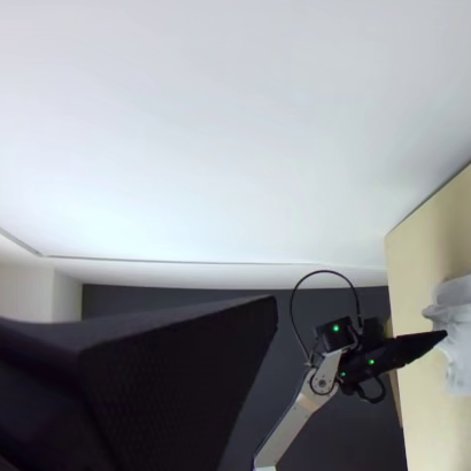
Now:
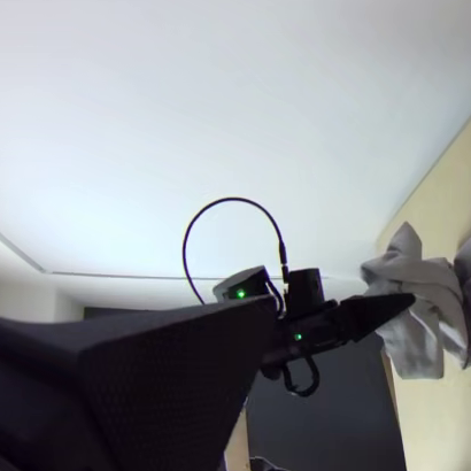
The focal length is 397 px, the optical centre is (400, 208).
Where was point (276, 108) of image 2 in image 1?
[287, 114]
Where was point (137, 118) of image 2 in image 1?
[131, 122]
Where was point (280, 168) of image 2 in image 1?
[290, 170]
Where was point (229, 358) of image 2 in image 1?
on the gripper
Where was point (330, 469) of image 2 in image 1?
[327, 449]
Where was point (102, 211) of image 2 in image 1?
[99, 205]
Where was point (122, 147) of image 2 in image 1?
[116, 149]
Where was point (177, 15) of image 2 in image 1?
[170, 16]
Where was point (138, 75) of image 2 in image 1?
[129, 79]
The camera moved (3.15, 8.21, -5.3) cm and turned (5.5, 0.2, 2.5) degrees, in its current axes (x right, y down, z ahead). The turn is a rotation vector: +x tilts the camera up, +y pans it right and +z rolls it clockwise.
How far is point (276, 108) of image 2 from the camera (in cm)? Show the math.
Same point in image 1: (287, 114)
Lens distortion: too large to triangulate
Depth by eye ≈ 56.9 cm
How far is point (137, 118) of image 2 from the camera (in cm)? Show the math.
Same point in image 1: (131, 122)
Lens distortion: too large to triangulate
Depth by eye ≈ 51.5 cm
